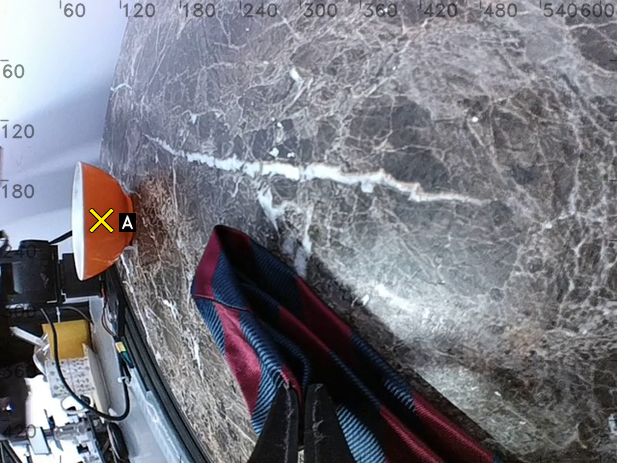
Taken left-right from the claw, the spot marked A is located 0.176 m left.
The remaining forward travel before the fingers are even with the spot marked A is 0.173 m.
